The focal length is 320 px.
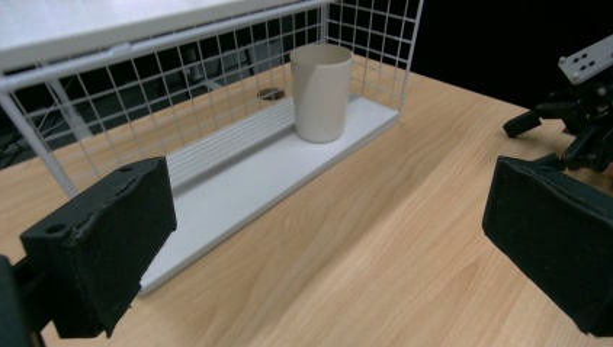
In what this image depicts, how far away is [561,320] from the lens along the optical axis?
0.247 meters

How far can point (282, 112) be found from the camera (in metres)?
0.461

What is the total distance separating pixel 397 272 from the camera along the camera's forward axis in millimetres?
280

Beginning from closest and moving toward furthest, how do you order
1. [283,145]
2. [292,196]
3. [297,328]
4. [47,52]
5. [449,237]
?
[47,52] → [297,328] → [449,237] → [292,196] → [283,145]

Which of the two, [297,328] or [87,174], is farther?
[87,174]

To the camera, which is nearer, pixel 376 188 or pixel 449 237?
pixel 449 237

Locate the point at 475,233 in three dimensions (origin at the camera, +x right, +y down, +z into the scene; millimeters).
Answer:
(169, 59, 313)

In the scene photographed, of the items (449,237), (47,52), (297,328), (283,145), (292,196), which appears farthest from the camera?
(283,145)

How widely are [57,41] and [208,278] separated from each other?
0.201 m

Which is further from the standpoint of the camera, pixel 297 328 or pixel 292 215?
pixel 292 215

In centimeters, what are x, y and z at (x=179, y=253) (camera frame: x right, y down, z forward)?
(-11.2, 7.1, 27.8)

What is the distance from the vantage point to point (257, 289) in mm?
268

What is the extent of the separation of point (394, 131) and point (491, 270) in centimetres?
23.2

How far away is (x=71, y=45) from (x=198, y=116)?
32.5cm

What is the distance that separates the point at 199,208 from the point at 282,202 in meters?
0.086

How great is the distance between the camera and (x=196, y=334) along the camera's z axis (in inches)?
9.45

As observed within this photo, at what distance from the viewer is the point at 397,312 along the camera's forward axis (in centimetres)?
25.2

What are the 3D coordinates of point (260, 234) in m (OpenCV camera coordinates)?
(-0.045, 0.060, 0.313)

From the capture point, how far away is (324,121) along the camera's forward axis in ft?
1.234

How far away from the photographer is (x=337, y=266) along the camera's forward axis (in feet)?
0.932

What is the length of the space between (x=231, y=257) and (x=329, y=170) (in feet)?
0.521

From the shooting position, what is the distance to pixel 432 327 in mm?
243
